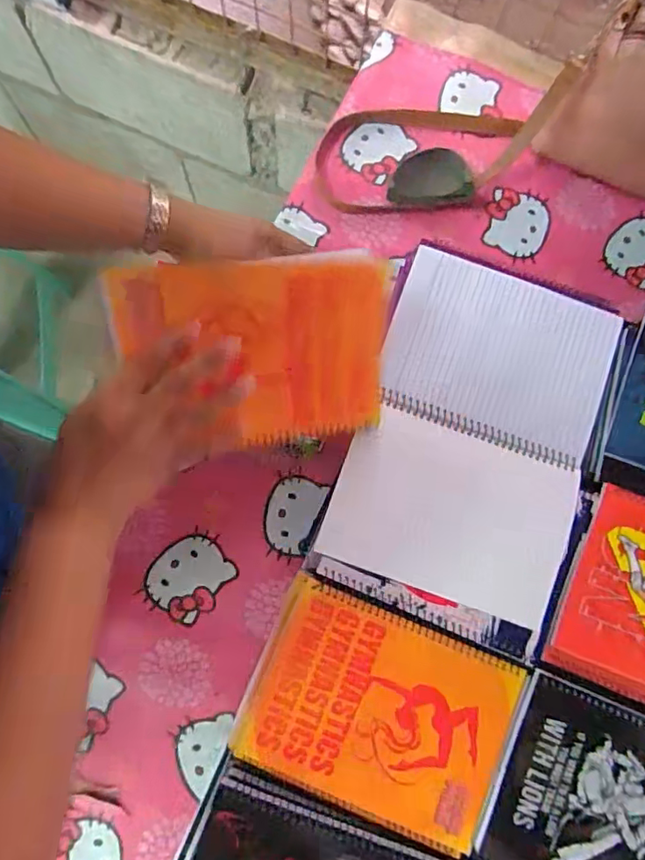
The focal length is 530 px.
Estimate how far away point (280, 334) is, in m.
0.402
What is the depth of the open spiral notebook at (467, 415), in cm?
47.2
